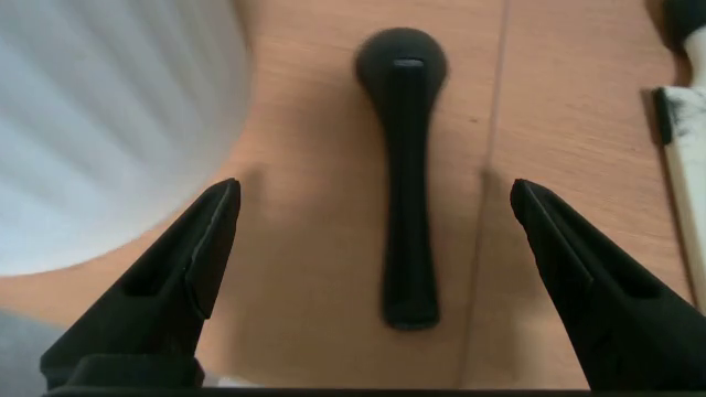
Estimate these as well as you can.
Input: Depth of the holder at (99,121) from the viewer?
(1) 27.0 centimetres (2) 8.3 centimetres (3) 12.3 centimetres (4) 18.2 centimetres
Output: 3
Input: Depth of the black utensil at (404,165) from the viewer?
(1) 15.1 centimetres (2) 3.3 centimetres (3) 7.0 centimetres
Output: 1
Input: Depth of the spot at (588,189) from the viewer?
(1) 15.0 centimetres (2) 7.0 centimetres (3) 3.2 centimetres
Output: 1
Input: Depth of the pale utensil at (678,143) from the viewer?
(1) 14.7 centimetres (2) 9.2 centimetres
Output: 1
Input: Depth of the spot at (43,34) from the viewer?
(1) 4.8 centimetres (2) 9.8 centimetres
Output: 2
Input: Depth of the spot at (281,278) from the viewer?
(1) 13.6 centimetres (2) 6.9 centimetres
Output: 1
